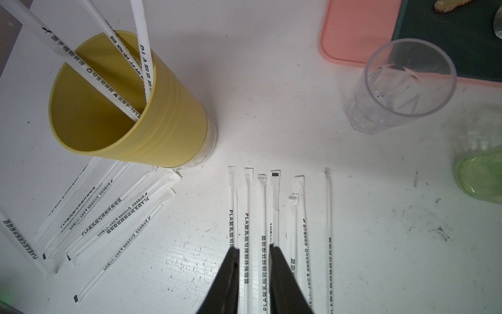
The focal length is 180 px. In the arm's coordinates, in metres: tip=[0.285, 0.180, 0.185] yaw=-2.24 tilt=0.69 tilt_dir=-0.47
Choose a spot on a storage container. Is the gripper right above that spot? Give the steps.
Storage container: at (167, 127)
Where the gripper would land: (271, 218)
Error right in the picture ≈ -0.095 m
Error up in the picture ≈ 0.092 m
Picture right, in the arm's axes = (cos(yaw), sin(yaw)) = (cos(-2.24), sin(-2.24)) = (-0.620, -0.784)
Picture up, in the arm's axes = (-sin(yaw), cos(yaw)) = (0.784, -0.620)
Move = error right · picture right + error up · picture up = -0.095 · (-0.620, -0.784) + 0.092 · (0.784, -0.620) = (0.131, 0.017) m
Goal = tip + move = (0.285, 0.180) + (0.131, 0.017) = (0.416, 0.197) m
Length of the move = √(0.131² + 0.017²) = 0.132 m
Lined up (within 0.02 m)? 0.132 ≥ 0.02, so no
